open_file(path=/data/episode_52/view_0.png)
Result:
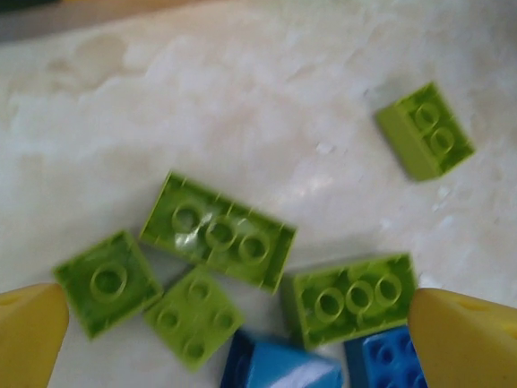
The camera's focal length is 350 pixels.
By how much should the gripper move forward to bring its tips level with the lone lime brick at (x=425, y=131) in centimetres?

Roughly 11.9 cm.

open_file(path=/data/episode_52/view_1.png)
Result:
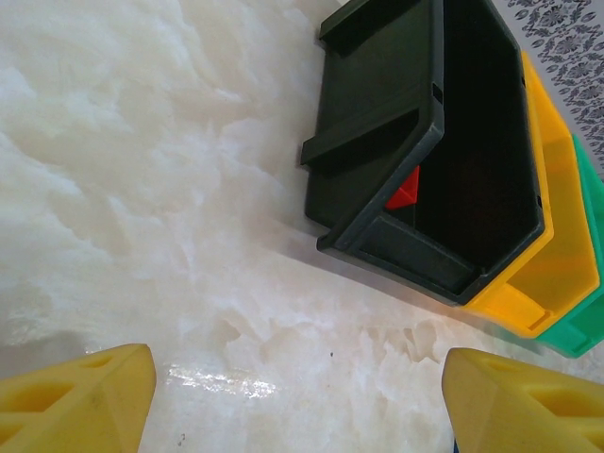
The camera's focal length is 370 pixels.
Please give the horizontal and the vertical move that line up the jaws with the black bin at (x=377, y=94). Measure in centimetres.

Right 3.7 cm and up 5.3 cm.

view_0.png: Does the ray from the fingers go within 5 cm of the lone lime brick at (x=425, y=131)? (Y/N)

N.

